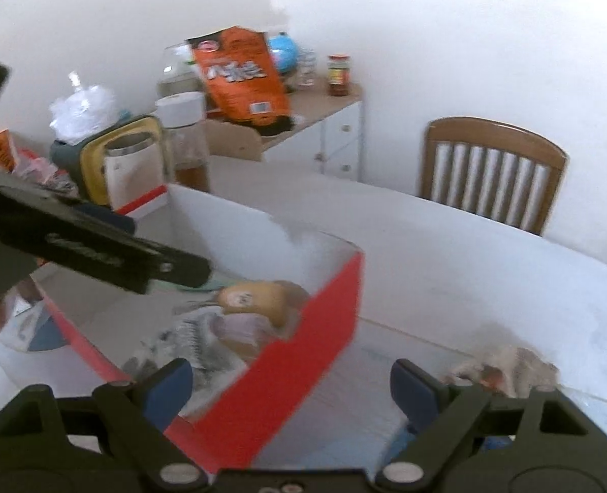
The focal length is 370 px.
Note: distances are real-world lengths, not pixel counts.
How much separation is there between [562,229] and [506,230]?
73.4cm

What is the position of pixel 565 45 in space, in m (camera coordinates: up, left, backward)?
(0.586, -0.742, -0.766)

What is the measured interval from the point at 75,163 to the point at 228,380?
48.2 centimetres

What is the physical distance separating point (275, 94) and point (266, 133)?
95 mm

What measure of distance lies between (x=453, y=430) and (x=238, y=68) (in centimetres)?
76.4

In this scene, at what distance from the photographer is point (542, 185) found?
981 mm

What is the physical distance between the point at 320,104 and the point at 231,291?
0.834 metres

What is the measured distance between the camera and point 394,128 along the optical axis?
1.202m

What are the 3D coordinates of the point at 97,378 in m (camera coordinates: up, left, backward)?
(-0.133, 0.213, -0.332)

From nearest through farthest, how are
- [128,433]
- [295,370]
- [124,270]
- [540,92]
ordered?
1. [128,433]
2. [124,270]
3. [295,370]
4. [540,92]

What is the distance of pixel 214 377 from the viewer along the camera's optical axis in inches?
10.55

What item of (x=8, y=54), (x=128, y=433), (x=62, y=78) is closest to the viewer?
(x=128, y=433)

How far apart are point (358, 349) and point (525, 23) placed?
1.036 metres

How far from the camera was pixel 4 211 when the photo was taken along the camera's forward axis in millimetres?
119

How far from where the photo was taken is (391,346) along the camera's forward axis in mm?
374

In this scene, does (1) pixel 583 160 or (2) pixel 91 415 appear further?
(1) pixel 583 160

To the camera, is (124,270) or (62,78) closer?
(124,270)

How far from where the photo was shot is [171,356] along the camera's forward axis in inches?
11.65

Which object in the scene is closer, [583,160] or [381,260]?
[381,260]

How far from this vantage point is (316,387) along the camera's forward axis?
33.5cm

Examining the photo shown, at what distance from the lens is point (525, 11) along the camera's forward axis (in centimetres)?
77.7

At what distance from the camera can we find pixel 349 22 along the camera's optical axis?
1070 millimetres

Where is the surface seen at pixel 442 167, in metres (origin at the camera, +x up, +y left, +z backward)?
(0.248, -0.427, -1.092)
